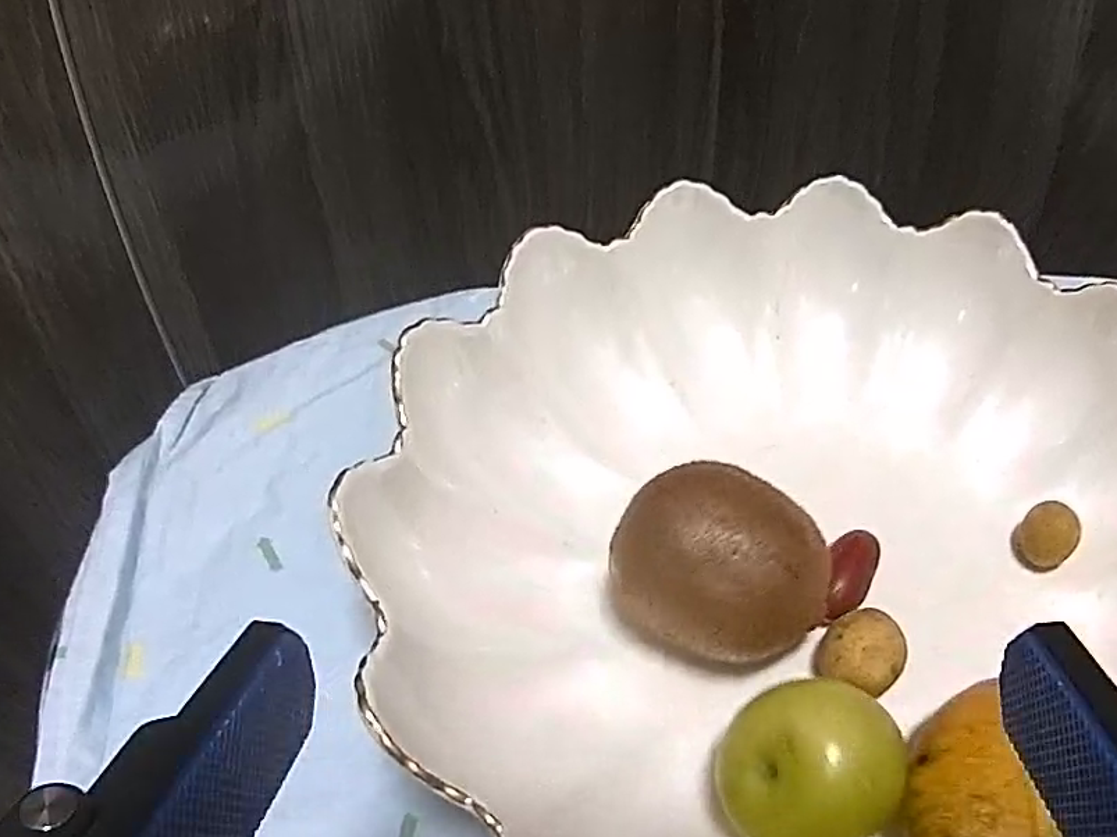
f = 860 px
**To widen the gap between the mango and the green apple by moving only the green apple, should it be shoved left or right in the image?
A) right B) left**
B) left

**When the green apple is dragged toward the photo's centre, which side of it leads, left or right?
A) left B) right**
A) left

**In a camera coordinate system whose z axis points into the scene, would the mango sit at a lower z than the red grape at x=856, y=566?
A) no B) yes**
B) yes

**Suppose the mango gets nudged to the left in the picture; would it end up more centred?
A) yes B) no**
A) yes

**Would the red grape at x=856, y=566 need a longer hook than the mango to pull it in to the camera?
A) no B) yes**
B) yes

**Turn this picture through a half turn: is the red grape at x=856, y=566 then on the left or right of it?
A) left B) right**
A) left

